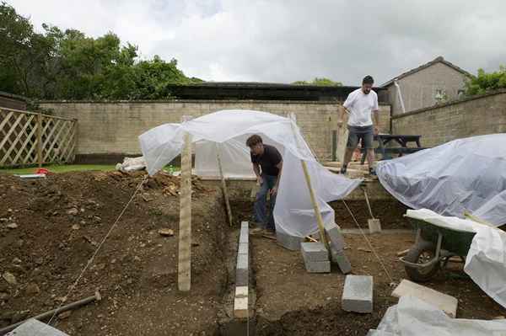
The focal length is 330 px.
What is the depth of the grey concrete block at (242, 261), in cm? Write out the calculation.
Opposite edges: (242, 253), (242, 268)
Actual span: about 16.8 cm
Span in the image = 268 - 253 = 15 px
Depth = focal length * actual span / span in the image = 330 * 16.8 / 15 = 369.6 cm
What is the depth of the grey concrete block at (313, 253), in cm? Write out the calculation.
Opposite edges: (300, 251), (328, 252)
Actual span: about 29.6 cm
Span in the image = sqrt((328 - 300)^2 + (252 - 251)^2) = 28 px
Depth = focal length * actual span / span in the image = 330 * 29.6 / 28 = 348.9 cm
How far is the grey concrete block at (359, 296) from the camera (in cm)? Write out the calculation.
Opposite edges: (357, 275), (357, 313)
Actual span: about 31.6 cm
Span in the image = 313 - 275 = 38 px
Depth = focal length * actual span / span in the image = 330 * 31.6 / 38 = 274.4 cm
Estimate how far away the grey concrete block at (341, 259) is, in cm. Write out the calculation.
Opposite edges: (333, 247), (345, 274)
Actual span: about 31.9 cm
Span in the image = sqrt((345 - 333)^2 + (274 - 247)^2) = 30 px
Depth = focal length * actual span / span in the image = 330 * 31.9 / 30 = 350.9 cm
